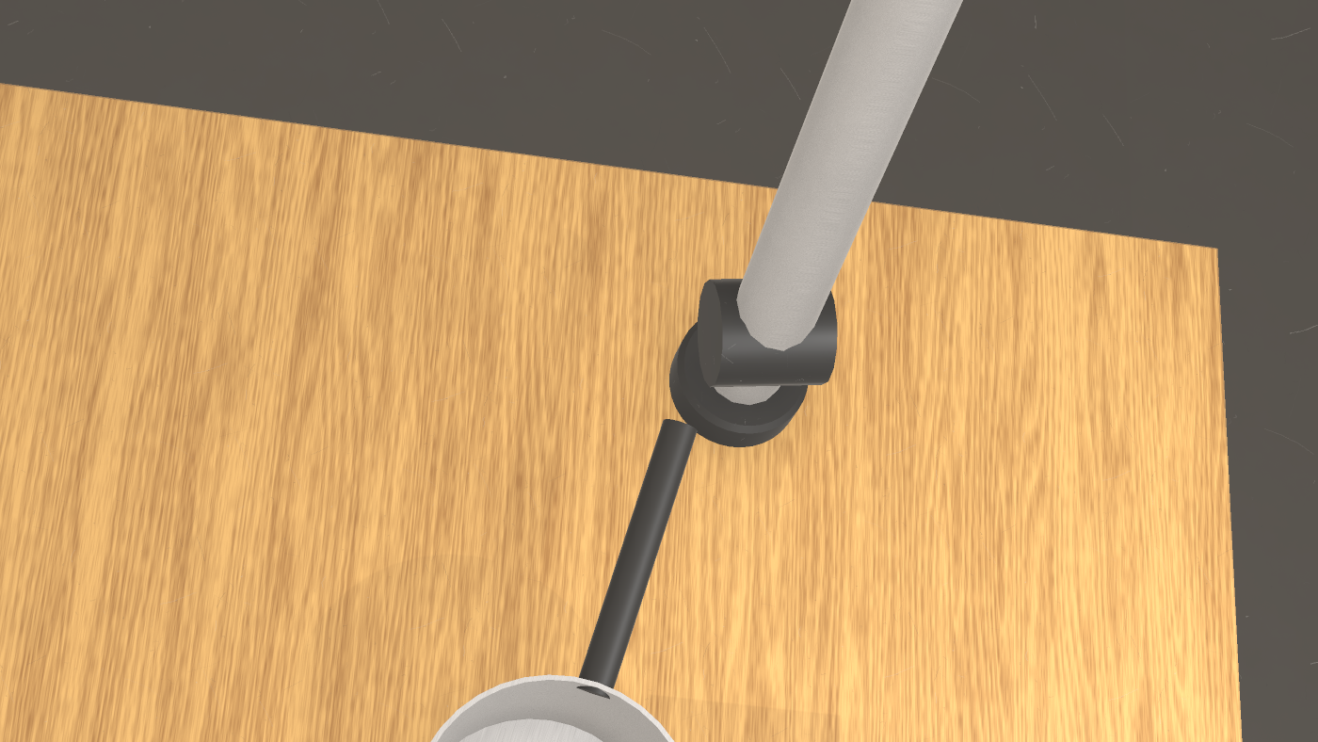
In this picture, how far from the camera is point (532,713)?
1) 12.28 m 2) 2.87 m 3) 1.39 m 4) 5.93 m
3)

Distance of point (699,307) relative to point (647,480)?
1) 0.14 m 2) 0.07 m 3) 0.10 m 4) 0.20 m
1)

Give me the range from the camera to point (699,307).
1) 1.44 m 2) 2.46 m
1)

Of point (727,177) and point (799,343), which sits deeper in the scene?
1) point (799,343) 2) point (727,177)
2)

What's the range from the camera to point (647,480)?
1) 1.36 m 2) 2.17 m 3) 0.85 m
1)

Camera-to-point (770,169) range?
1) 1.31 m 2) 2.39 m
2)

Does the gap between the lens and point (645,522) exceed 0.5 m?
1) No 2) Yes
2)

need distance point (799,343) to point (727,177)
1) 1.87 m 2) 0.54 m 3) 1.00 m 4) 0.29 m
3)

